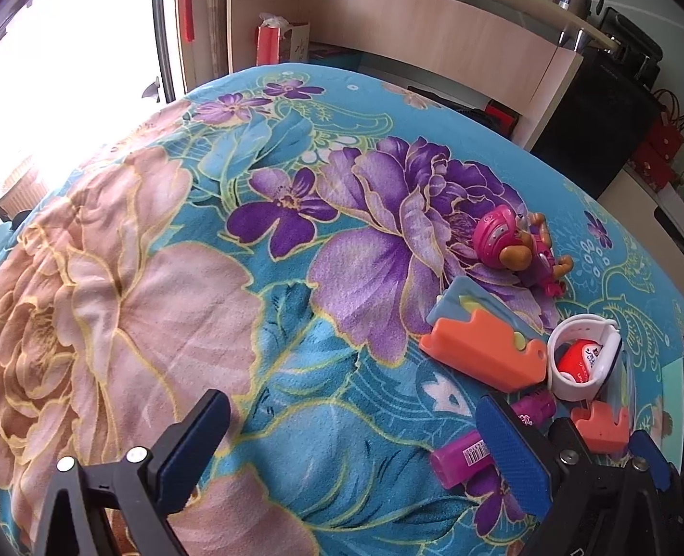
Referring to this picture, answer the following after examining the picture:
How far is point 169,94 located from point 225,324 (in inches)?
60.26

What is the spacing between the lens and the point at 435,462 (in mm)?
107

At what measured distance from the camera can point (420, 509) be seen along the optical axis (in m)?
0.098

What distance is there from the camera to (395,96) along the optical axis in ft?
0.979

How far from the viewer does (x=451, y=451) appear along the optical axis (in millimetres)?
107

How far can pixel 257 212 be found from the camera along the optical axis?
0.173 meters

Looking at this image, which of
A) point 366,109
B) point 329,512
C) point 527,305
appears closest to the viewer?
point 329,512

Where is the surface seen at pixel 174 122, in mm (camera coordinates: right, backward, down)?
(-159, -221, -153)

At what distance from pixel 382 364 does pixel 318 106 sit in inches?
9.99

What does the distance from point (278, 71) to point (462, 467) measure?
0.436 meters

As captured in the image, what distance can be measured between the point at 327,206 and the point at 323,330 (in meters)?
0.083

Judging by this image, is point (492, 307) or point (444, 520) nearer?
point (444, 520)

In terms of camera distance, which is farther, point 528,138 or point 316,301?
point 528,138

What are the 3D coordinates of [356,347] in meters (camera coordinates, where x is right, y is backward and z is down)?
(0.007, -0.137, 0.033)

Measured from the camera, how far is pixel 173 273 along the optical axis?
0.143 meters

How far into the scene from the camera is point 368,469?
106mm

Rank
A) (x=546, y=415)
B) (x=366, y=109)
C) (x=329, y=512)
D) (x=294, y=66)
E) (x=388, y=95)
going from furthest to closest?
(x=294, y=66) → (x=388, y=95) → (x=366, y=109) → (x=546, y=415) → (x=329, y=512)

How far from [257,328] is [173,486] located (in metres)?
0.085

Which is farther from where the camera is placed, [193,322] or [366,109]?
[366,109]

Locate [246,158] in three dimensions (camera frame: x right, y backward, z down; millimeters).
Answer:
(-70, -199, -89)

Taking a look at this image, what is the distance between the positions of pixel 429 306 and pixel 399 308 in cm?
1.9

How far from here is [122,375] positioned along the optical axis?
0.112 metres

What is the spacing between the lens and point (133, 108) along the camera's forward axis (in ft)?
3.834
